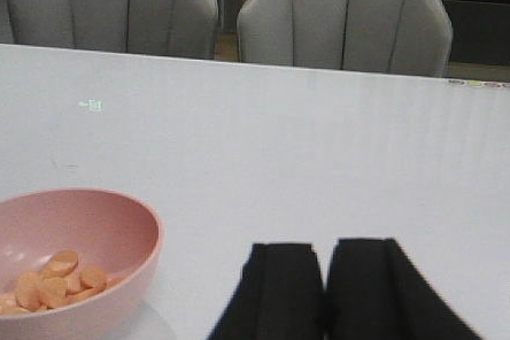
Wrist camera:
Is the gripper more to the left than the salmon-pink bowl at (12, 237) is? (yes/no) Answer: No.
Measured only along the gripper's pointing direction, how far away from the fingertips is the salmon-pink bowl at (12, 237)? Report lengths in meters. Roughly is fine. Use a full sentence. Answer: In the pointing direction, the distance still to close between the jaws and the salmon-pink bowl at (12, 237) is 0.23 m.
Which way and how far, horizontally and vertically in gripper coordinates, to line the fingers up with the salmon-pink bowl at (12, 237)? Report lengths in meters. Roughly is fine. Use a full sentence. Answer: The in-plane displacement from the gripper axis to the salmon-pink bowl at (12, 237) amounts to 0.20 m to the left and 0.13 m down.
